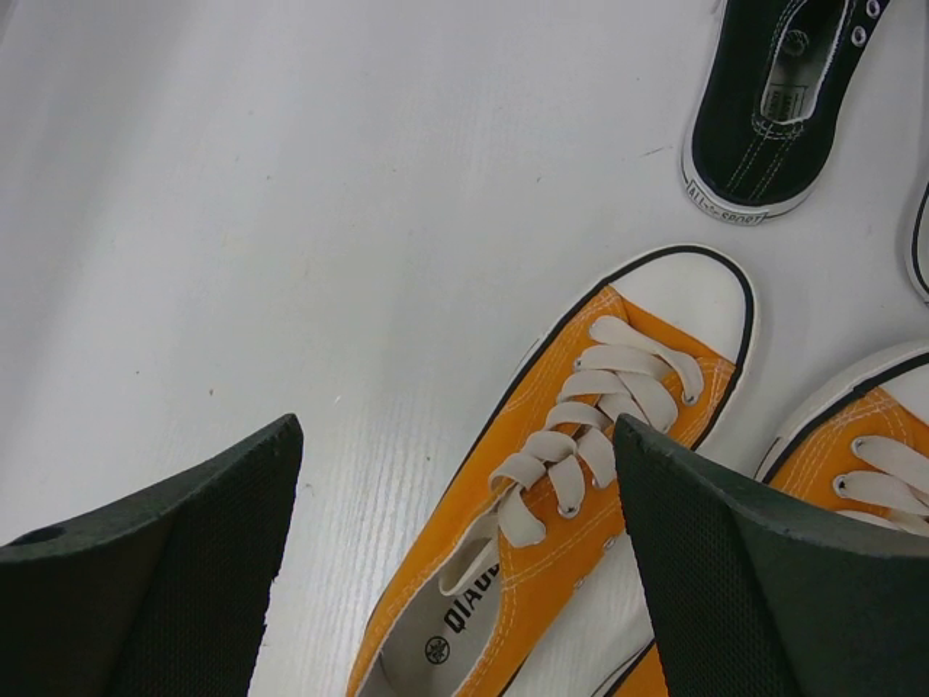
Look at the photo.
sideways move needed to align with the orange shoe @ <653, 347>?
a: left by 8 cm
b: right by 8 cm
b
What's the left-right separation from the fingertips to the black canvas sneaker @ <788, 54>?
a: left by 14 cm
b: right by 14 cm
b
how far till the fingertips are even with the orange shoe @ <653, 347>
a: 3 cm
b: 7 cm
b
